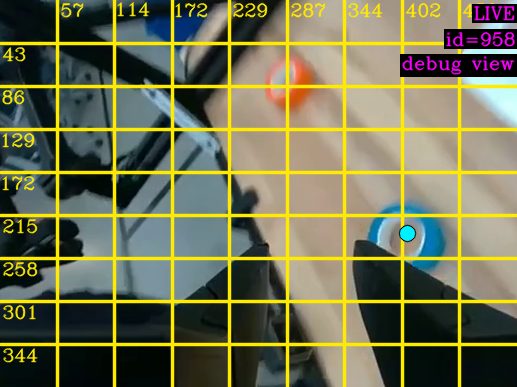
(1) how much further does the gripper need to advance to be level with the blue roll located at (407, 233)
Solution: 18.0 centimeters.
